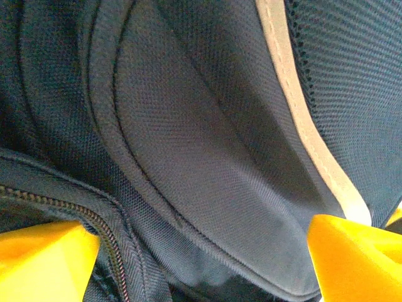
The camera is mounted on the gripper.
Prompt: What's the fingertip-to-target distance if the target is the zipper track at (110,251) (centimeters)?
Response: 3.5 cm

